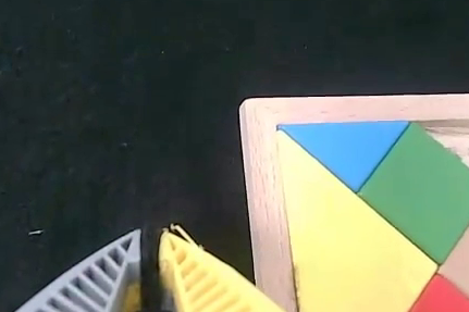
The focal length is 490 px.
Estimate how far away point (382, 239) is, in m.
0.173
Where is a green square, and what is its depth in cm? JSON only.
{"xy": [426, 190], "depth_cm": 17.9}
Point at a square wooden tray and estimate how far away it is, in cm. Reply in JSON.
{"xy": [257, 186], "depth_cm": 17.6}
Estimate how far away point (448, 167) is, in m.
0.182
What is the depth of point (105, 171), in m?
0.174
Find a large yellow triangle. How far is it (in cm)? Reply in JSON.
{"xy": [349, 263], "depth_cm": 17.0}
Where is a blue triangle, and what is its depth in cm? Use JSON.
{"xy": [345, 145], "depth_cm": 18.2}
